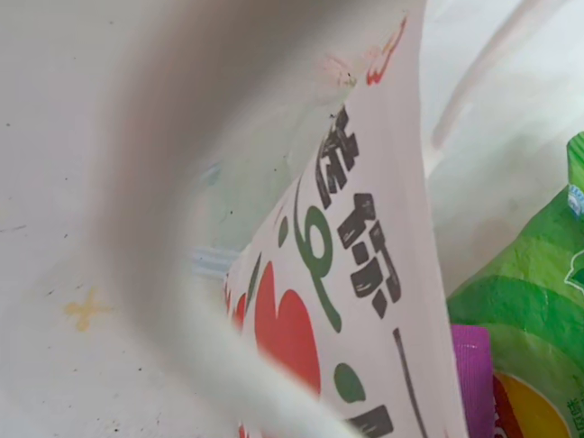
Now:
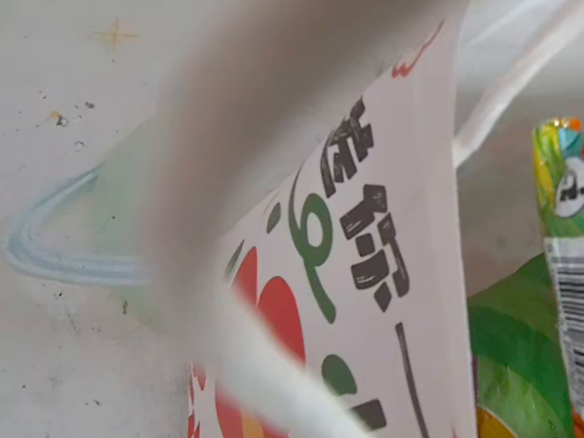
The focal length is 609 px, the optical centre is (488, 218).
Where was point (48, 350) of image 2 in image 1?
[164, 336]
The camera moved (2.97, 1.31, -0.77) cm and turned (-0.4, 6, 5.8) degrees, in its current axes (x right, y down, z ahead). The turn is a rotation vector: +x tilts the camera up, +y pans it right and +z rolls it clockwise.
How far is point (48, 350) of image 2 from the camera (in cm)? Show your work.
Same point in image 1: (164, 336)
Lens distortion: small, but non-square pixels can throw off triangulation
Depth by eye ≈ 34.0 cm
